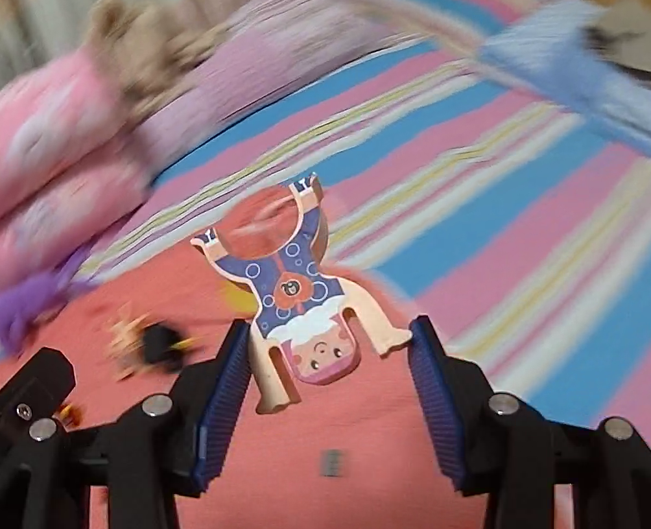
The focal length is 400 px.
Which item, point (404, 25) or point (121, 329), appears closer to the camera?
point (121, 329)

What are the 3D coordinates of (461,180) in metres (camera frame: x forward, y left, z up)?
(0.542, -0.196, 0.119)

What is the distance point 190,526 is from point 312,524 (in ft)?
0.426

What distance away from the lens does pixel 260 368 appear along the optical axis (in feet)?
0.365

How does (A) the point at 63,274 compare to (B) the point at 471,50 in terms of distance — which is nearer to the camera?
(A) the point at 63,274

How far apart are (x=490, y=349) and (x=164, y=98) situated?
73.2cm

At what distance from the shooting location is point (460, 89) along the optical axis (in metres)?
0.698

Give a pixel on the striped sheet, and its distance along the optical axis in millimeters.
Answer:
[565, 240], 431 millimeters

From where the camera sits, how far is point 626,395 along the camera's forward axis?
0.295m

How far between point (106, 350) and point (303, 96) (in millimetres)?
612

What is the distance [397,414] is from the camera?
36.4 cm

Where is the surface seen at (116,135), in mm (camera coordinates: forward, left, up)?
(649, 395, 235)

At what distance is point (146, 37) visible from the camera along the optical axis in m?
0.658

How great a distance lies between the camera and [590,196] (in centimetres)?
46.5

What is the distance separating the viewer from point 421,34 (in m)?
0.855

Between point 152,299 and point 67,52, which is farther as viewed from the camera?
point 67,52

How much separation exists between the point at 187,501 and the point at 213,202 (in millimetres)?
466

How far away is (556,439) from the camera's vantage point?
0.069 m
